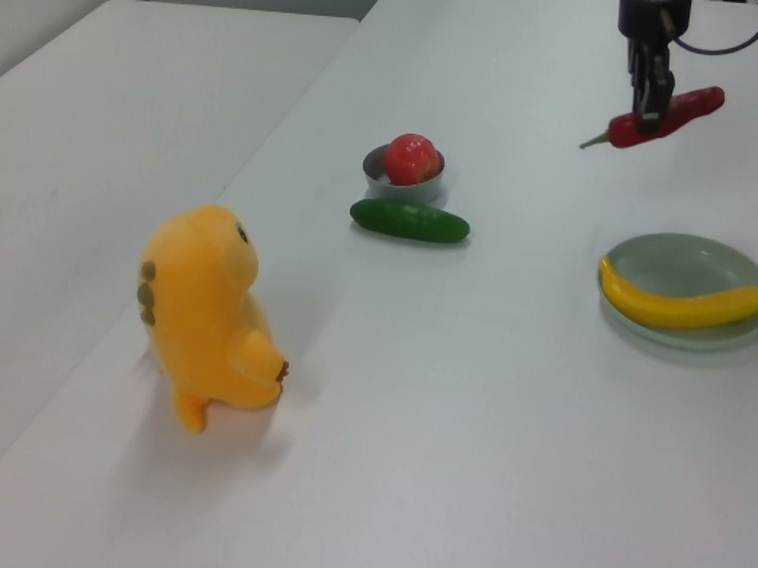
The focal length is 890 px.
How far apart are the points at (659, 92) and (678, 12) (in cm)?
8.6
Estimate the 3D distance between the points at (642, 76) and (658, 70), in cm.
3.8
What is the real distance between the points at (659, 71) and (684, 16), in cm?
6.2
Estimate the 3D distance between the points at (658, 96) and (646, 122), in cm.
6.2
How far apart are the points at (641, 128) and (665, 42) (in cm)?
12.3
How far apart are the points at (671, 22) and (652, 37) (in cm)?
2.4
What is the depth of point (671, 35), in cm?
95.2
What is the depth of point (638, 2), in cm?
94.7
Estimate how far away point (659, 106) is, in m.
0.999
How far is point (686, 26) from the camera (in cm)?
96.0
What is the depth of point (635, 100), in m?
1.071
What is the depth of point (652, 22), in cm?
94.2
